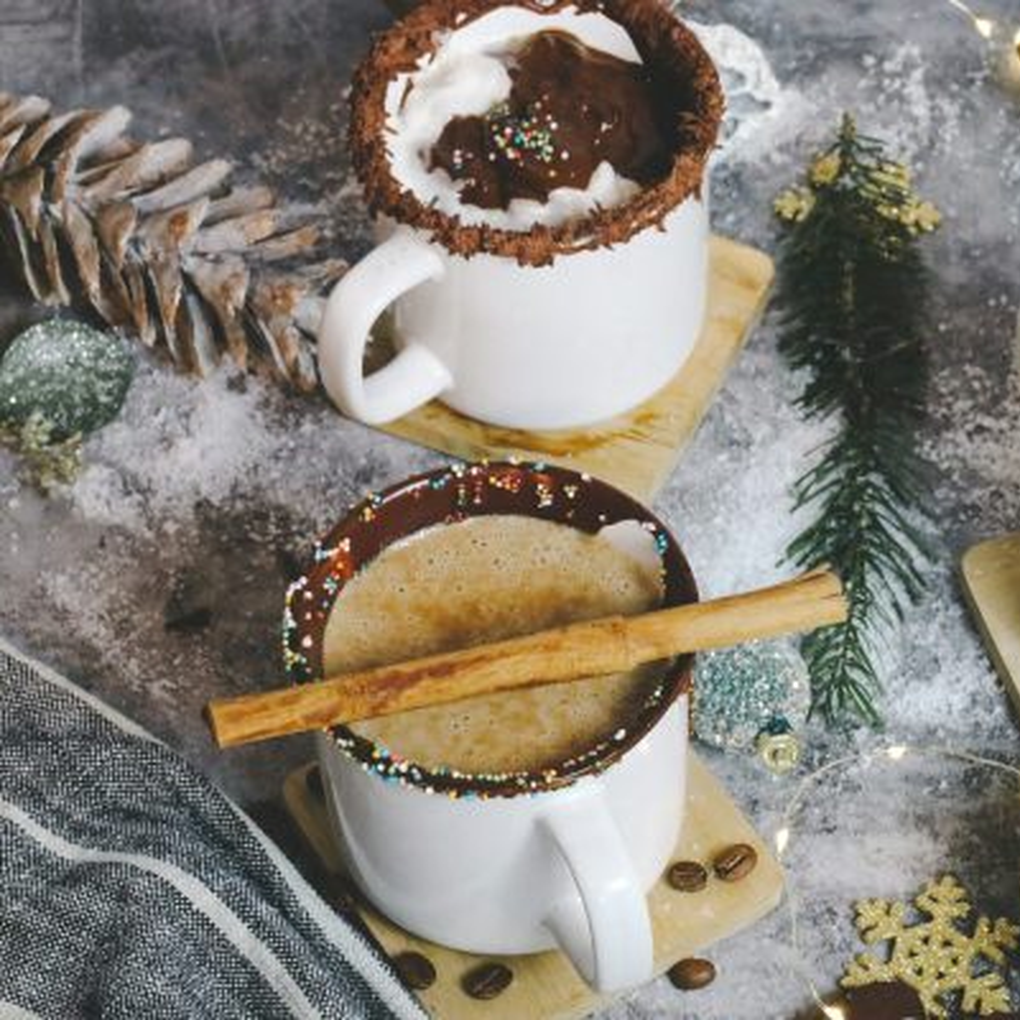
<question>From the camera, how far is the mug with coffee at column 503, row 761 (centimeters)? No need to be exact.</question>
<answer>74 cm.</answer>
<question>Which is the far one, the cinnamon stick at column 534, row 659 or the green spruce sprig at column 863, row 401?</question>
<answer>The green spruce sprig.</answer>
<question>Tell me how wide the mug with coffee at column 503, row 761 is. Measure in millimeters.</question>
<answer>80 mm.</answer>
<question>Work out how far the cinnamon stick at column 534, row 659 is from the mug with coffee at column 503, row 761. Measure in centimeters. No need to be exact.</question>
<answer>2 cm.</answer>
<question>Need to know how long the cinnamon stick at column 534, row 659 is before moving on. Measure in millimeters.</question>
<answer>134 mm.</answer>
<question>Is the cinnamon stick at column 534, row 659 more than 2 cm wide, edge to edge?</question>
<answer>No.</answer>
